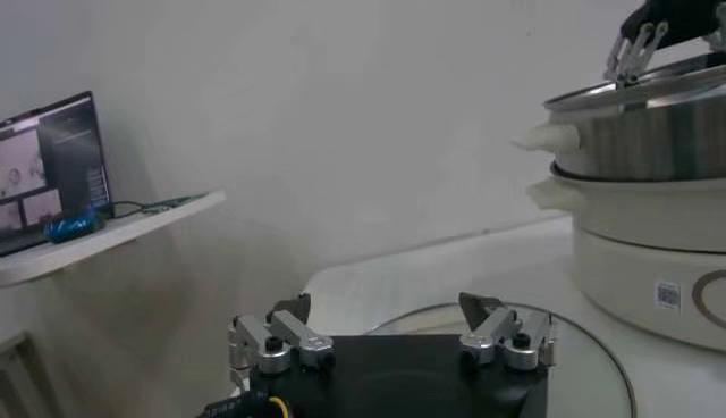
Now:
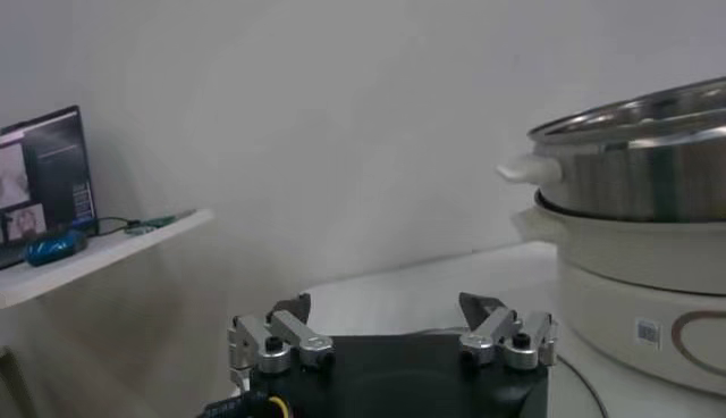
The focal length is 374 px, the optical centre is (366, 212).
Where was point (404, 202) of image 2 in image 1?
[415, 183]
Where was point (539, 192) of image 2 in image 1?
[555, 163]
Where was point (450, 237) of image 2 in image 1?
[462, 218]
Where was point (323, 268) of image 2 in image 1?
[335, 250]
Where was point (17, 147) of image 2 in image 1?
[33, 133]
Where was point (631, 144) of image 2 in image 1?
[650, 103]
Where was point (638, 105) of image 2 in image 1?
[658, 74]
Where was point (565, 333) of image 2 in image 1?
[582, 303]
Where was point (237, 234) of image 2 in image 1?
[249, 217]
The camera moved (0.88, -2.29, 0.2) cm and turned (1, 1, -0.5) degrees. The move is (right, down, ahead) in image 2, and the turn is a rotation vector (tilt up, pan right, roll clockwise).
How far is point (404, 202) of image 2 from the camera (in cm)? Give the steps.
Same point in image 1: (415, 183)
Lens distortion: small
With the camera's turn undone = (415, 183) rotated by (-1, -1, 0.5) degrees = (409, 190)
Disparity in y = 190 - 202 = -12 px
Pixels from centre = 190 - 212 = -22 px
Depth = (focal length * move down - pixels from centre * move ahead) / disparity = (374 * (-2.29) - (-22) * 0.2) / (-12) = (-856.46 - (-4.4)) / (-12) = -852.06 / (-12) = 71.0 cm
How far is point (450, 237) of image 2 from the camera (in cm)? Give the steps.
Same point in image 1: (462, 218)
Lens distortion: small
With the camera's turn undone = (462, 218) rotated by (-1, -1, 0.5) degrees = (455, 225)
Disparity in y = 225 - 237 = -12 px
Pixels from centre = 225 - 212 = 13 px
Depth = (focal length * move down - pixels from centre * move ahead) / disparity = (374 * (-2.29) - 13 * 0.2) / (-12) = (-856.46 - 2.6) / (-12) = -859.06 / (-12) = 71.6 cm
